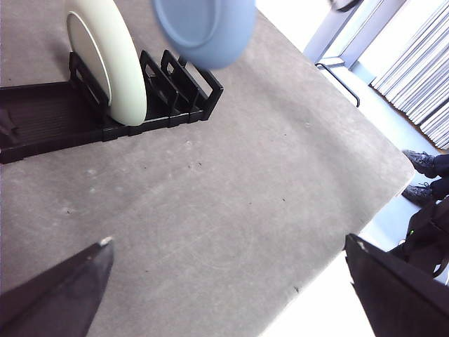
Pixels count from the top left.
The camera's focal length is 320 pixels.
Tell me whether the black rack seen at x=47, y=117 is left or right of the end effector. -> Left.
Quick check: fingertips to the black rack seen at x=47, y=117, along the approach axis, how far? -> Around 13.7 inches.
